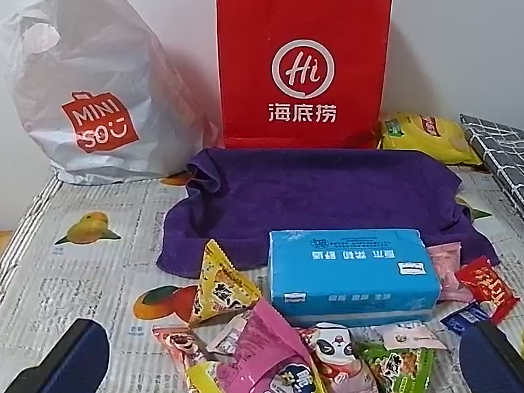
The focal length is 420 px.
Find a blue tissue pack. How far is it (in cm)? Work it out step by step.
Pixel: (346, 276)
Edge pixels: (269, 279), (436, 276)
Span in pixels = sqrt((436 - 269)^2 + (279 - 276)^2) = 167 px
Actual span: about 15.4 cm
Depth = focal length * actual span / span in pixels = 420 * 15.4 / 167 = 38.7 cm
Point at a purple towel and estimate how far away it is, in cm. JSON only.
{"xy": [248, 192], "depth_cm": 56.9}
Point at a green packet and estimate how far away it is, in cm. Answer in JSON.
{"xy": [400, 372], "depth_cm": 29.5}
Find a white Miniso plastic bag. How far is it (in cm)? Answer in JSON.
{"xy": [99, 93], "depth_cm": 48.9}
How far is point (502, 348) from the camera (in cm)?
8.9
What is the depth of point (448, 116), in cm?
74.9
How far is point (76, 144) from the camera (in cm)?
53.7
